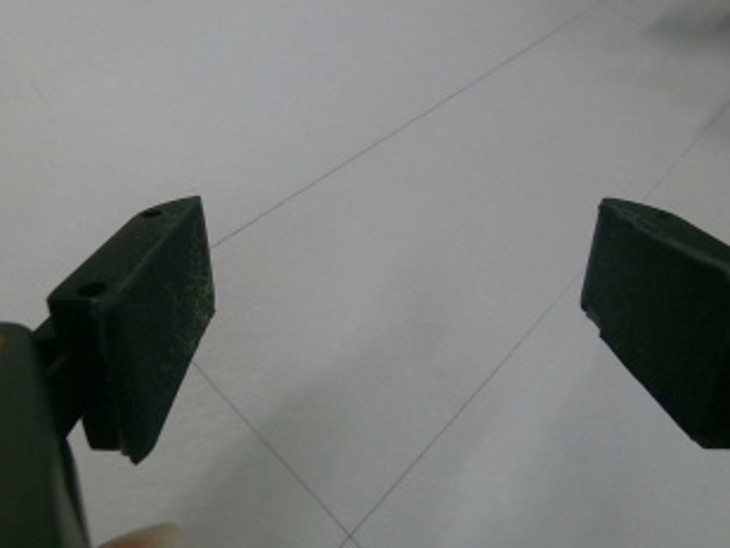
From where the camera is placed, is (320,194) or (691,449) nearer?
(691,449)

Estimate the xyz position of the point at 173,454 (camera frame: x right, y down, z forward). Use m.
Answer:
(-0.048, 0.046, 0.129)

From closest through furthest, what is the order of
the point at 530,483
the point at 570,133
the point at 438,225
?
the point at 530,483
the point at 438,225
the point at 570,133

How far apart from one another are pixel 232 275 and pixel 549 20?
0.237 metres

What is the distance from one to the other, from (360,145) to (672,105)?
0.164 meters

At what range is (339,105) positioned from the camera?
21.9cm

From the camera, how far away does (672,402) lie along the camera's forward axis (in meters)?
0.085

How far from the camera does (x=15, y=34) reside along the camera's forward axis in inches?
8.68

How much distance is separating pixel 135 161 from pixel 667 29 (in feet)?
0.984

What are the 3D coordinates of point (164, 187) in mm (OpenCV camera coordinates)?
(-71, -30, 180)

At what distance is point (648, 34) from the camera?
0.290m

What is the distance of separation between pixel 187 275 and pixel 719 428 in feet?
0.302

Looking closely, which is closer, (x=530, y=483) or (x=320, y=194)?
(x=530, y=483)

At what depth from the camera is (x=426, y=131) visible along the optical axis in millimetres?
216

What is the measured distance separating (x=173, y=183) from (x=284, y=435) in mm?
100

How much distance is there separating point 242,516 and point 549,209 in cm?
15.1

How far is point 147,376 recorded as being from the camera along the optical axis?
7.9 cm

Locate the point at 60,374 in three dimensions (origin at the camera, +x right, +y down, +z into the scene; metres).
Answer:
(-0.042, 0.014, 0.071)

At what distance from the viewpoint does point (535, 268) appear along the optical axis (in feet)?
0.592

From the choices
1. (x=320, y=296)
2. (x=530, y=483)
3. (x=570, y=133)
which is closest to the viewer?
(x=530, y=483)

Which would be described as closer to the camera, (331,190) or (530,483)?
(530,483)

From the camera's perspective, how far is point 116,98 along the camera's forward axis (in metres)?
0.204

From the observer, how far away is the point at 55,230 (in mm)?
164
